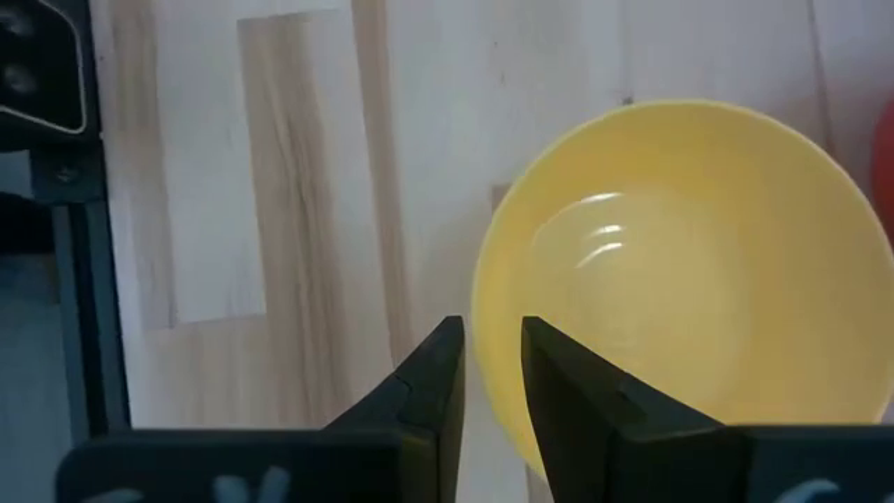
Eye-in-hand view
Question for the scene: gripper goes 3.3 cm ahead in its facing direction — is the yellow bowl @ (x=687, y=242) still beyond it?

Yes.

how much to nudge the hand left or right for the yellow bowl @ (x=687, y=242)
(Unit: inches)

To line the gripper up with the yellow bowl @ (x=687, y=242), it needs to move 3.1 in to the right.

